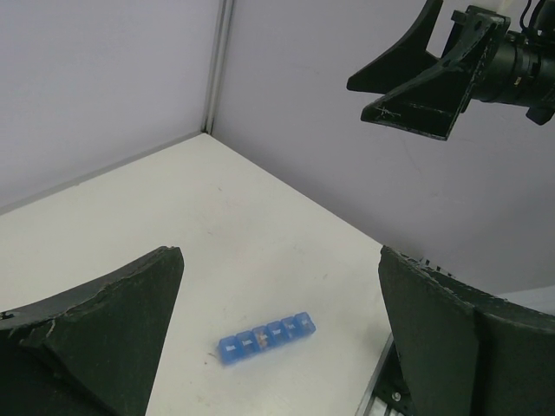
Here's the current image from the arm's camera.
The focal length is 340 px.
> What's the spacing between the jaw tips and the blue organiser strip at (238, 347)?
roughly 44 cm
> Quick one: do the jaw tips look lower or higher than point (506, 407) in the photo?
higher
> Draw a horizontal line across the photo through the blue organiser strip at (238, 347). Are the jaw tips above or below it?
above
